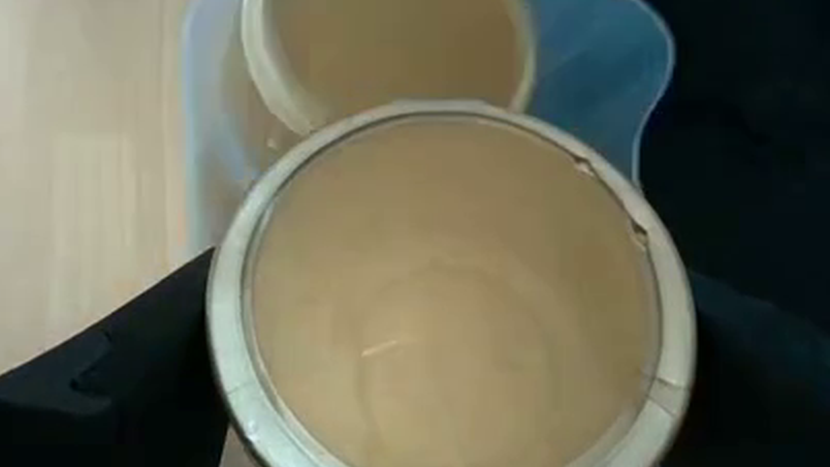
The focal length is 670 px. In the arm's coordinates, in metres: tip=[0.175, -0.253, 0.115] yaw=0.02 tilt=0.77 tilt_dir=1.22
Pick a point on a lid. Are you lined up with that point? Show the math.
Lid: at (224, 325)
Spot straight below the gripper: (410, 279)
Offset right in the picture: about -0.033 m
Offset up in the picture: about -0.011 m
Picture right, in the arm's axes = (cos(yaw), sin(yaw)) = (cos(0.02), sin(0.02)) = (1.000, 0.020)
Picture up, in the arm's axes = (-sin(yaw), cos(yaw)) = (-0.020, 1.000)
Move = offset right * picture right + offset up * picture up = -0.033 * (1.000, 0.020) + (-0.011) * (-0.020, 1.000) = (-0.033, -0.012) m
Target = tip + move = (0.175, -0.253) + (-0.033, -0.012) = (0.142, -0.265) m
Distance to move = sqrt((-0.033)^2 + (-0.012)^2) = 0.035 m
Lined up (within 0.02 m)? 0.035 >= 0.02, so no
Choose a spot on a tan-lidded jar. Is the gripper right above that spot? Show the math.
Tan-lidded jar: at (447, 321)
Spot straight below the gripper: (410, 279)
Offset right in the picture: about -0.006 m (measured parallel to the ground, though from here the point appears right of the landing spot)
Offset up in the picture: about -0.010 m
Picture right, in the arm's axes = (cos(yaw), sin(yaw)) = (cos(0.02), sin(0.02)) = (1.000, 0.020)
Picture up, in the arm's axes = (-sin(yaw), cos(yaw)) = (-0.020, 1.000)
Move = offset right * picture right + offset up * picture up = -0.006 * (1.000, 0.020) + (-0.010) * (-0.020, 1.000) = (-0.006, -0.010) m
Target = tip + move = (0.175, -0.253) + (-0.006, -0.010) = (0.169, -0.263) m
Distance to move = sqrt((-0.006)^2 + (-0.010)^2) = 0.012 m
Lined up (within 0.02 m)? 0.012 < 0.02, so yes
